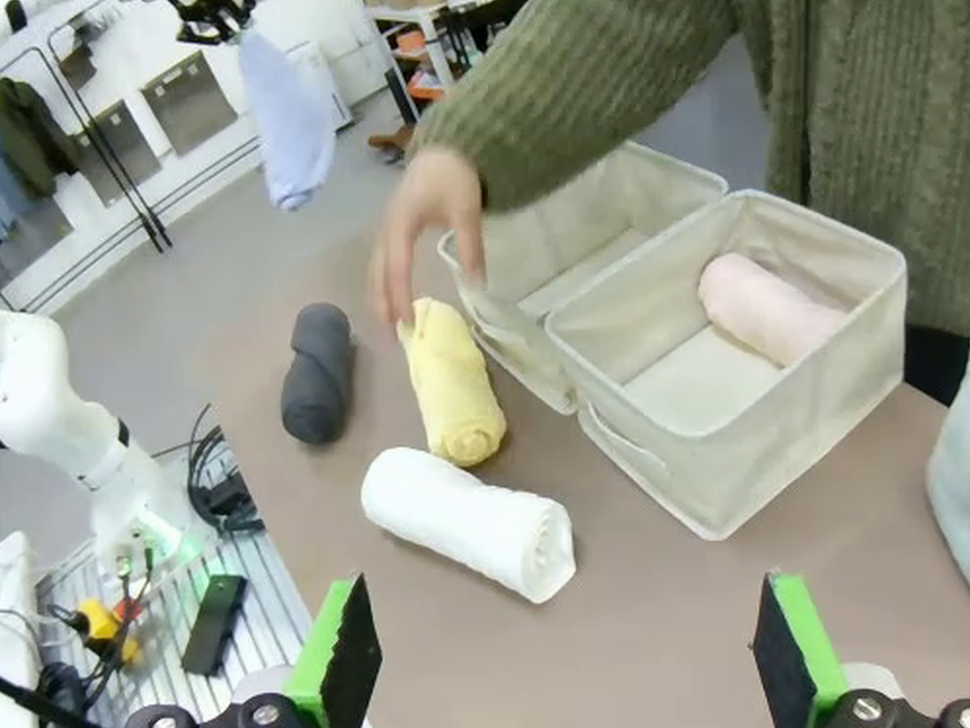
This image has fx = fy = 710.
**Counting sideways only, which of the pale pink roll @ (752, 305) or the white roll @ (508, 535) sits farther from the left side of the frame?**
The pale pink roll

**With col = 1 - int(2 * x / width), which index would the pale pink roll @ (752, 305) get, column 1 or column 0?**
Column 0

